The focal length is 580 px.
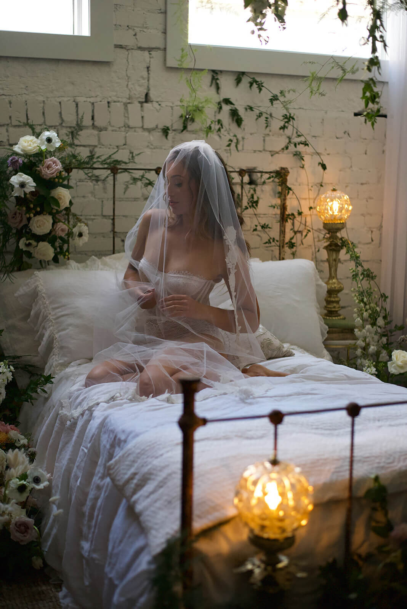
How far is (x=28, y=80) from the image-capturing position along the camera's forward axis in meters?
3.18

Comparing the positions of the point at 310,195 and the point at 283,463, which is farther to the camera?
the point at 310,195

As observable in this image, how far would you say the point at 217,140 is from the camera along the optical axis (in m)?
3.53

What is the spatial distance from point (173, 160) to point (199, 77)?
1.18 meters

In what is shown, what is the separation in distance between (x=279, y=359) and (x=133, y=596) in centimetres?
146

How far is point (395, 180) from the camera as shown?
369 cm

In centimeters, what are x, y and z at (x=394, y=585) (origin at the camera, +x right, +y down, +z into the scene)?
(37, 55, 113)

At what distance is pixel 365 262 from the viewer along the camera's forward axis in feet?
12.9

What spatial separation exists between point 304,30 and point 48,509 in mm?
3236

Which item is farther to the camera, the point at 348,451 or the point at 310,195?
the point at 310,195

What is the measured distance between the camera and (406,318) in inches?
140

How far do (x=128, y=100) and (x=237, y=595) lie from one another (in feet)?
9.42

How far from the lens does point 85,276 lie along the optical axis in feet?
9.14

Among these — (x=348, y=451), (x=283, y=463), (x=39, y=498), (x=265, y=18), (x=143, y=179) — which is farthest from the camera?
(x=143, y=179)

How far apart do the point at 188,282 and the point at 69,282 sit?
648 mm

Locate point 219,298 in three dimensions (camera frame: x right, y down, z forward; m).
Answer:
(0.08, -0.03, 2.73)

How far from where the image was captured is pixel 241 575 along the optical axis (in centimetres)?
116

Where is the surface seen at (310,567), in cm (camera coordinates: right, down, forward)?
(22, 55, 121)

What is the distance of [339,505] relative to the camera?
129 cm

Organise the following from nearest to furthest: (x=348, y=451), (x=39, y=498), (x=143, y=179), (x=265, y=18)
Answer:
(x=348, y=451) → (x=265, y=18) → (x=39, y=498) → (x=143, y=179)

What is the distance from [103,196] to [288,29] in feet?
5.35

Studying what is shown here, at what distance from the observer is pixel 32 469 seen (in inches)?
81.4

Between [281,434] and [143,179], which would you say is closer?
[281,434]
